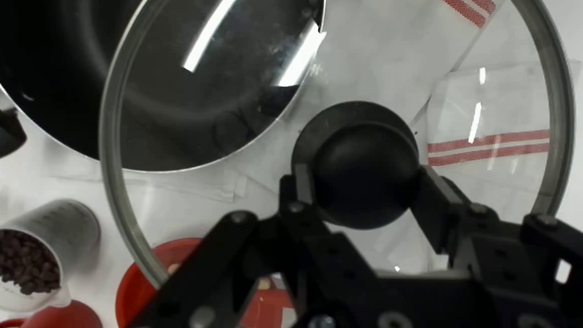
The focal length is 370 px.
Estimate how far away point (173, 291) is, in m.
0.089
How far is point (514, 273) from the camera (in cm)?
9.0
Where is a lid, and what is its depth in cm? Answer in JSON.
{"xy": [462, 96], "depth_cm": 36.5}
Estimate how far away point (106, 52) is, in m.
0.339
